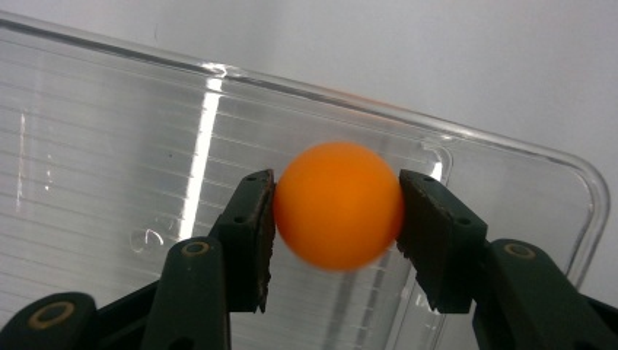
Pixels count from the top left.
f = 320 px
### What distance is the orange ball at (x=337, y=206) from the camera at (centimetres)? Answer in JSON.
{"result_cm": 7.6}

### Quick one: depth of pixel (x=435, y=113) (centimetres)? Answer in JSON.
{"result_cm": 14.0}

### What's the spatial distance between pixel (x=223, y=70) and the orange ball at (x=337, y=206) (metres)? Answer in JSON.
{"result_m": 0.098}

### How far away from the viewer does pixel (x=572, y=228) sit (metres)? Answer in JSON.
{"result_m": 0.145}

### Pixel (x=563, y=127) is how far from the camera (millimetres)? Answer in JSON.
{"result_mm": 137}

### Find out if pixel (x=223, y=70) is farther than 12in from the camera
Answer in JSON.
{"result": false}

